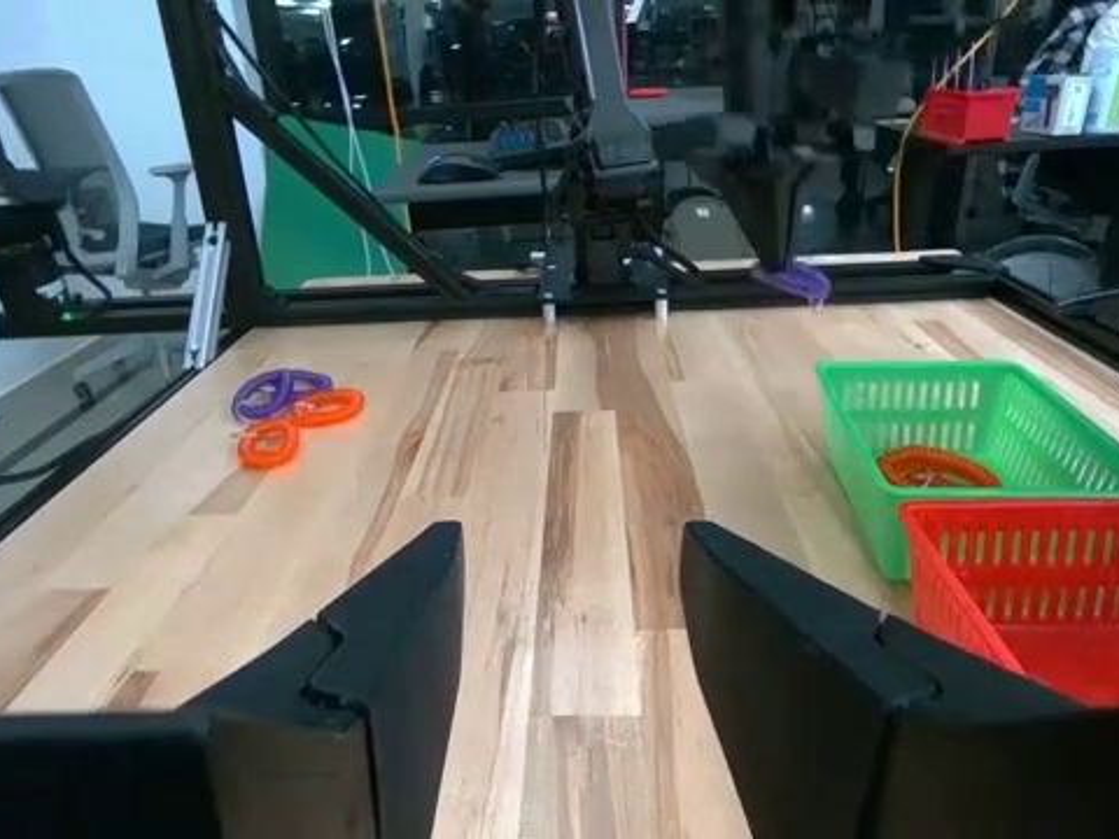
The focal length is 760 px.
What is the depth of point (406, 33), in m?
3.20
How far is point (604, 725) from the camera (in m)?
0.29
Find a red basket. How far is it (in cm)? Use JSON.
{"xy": [968, 115], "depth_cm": 215.7}
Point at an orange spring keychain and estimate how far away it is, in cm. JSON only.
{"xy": [915, 464], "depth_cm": 41.8}
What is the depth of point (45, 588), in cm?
39.7
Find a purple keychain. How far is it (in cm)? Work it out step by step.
Pixel: (262, 397)
Edge pixels: (232, 412), (311, 372)
Size in pixels = sqrt((311 - 232)**2 + (412 - 372)**2) = 89 px
Actual size ~ 7.3 cm
Depth = focal length * actual size / size in pixels = 760 * 7.3 / 89 = 62.3 cm
